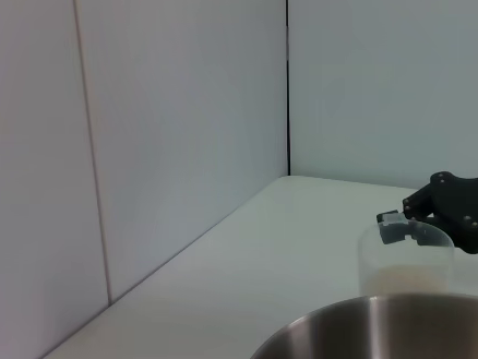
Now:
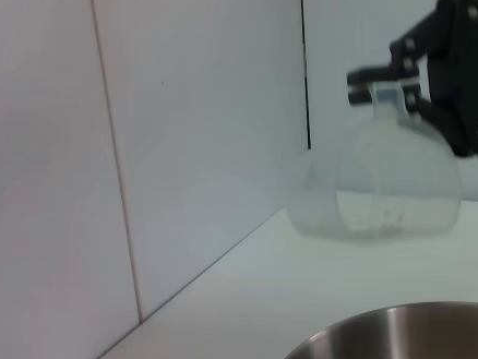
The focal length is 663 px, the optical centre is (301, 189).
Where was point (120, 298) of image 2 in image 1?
[91, 278]
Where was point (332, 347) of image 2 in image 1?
[311, 334]
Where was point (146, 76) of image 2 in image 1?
[128, 50]
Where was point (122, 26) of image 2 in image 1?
out of view
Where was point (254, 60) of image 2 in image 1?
[240, 42]
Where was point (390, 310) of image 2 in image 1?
[371, 299]
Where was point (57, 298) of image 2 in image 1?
[25, 274]
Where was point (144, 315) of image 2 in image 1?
[114, 297]
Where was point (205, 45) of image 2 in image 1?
[191, 22]
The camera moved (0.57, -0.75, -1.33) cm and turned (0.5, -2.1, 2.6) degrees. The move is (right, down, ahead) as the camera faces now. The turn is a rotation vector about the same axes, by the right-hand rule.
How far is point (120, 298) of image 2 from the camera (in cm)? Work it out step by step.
Same point in image 1: (91, 278)
Lens distortion: small
With the camera's turn undone = (91, 278) rotated by (-0.5, 2.1, -2.6) degrees = (122, 292)
Disparity in y = 292 − 298 = -6 px, too small to triangulate
Depth ≈ 57.8 cm
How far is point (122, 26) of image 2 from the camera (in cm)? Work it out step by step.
Same point in image 1: out of view, so can't triangulate
Depth ≈ 54.9 cm
